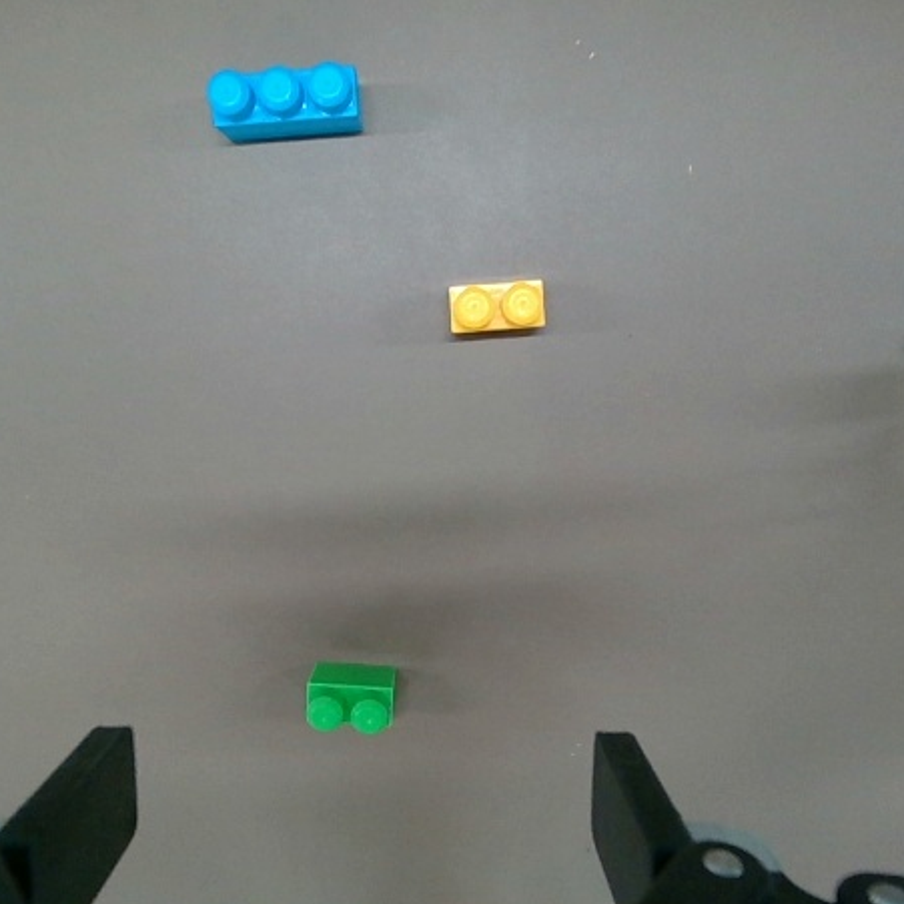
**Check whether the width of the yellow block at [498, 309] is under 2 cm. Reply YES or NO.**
NO.

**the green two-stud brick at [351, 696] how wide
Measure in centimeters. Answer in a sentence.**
The span of the green two-stud brick at [351, 696] from edge to edge is 4.5 cm.

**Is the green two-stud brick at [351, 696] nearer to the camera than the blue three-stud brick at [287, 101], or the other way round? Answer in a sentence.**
In the depth comparison of the blue three-stud brick at [287, 101] and the green two-stud brick at [351, 696], the closer one is the blue three-stud brick.

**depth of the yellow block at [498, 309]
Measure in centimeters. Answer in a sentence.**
In this image, the depth of the yellow block at [498, 309] is roughly 51.9 cm.

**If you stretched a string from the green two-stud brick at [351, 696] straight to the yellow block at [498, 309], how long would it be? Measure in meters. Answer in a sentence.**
The 3D distance between the green two-stud brick at [351, 696] and the yellow block at [498, 309] comes to 0.297 m.

